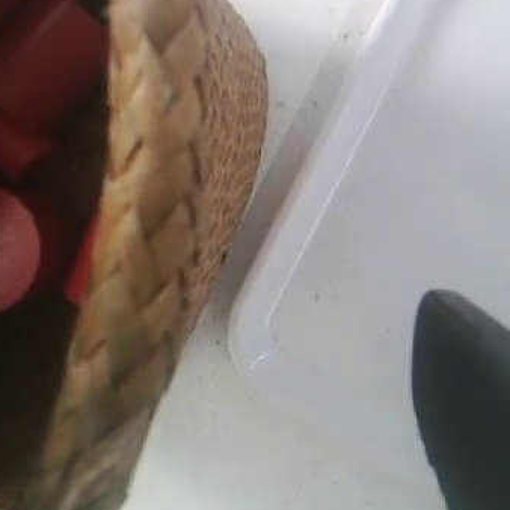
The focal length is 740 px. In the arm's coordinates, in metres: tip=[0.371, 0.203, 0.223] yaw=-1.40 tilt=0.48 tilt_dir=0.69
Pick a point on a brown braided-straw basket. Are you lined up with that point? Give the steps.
Brown braided-straw basket: at (189, 91)
Going straight down, the gripper lands at: (179, 386)
Gap right in the picture ~ 0.007 m
Gap up in the picture ~ 0.042 m
Picture right, in the arm's axes = (cos(yaw), sin(yaw)) = (cos(-1.40), sin(-1.40)) = (0.170, -0.985)
Picture up, in the arm's axes = (-sin(yaw), cos(yaw)) = (0.985, 0.170)
Move = gap right * picture right + gap up * picture up = 0.007 * (0.170, -0.985) + 0.042 * (0.985, 0.170) = (0.043, 0.000) m
Target = tip + move = (0.371, 0.203) + (0.043, 0.000) = (0.414, 0.203) m
Length of the move = sqrt(0.043**2 + 0.000**2) = 0.043 m
Lined up (within 0.02 m)? 0.043 >= 0.02, so no
